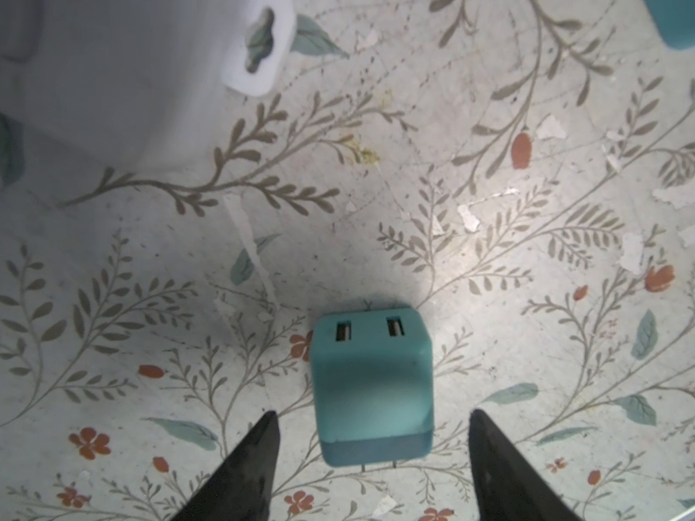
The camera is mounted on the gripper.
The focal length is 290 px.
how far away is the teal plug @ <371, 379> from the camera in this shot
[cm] About 9.1 cm
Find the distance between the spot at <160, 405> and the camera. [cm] About 13.0 cm
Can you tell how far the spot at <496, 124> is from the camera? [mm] About 90 mm
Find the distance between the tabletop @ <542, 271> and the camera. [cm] About 10.7 cm
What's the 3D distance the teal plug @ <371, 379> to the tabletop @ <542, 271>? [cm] About 7.6 cm
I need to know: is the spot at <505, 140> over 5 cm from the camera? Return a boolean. True
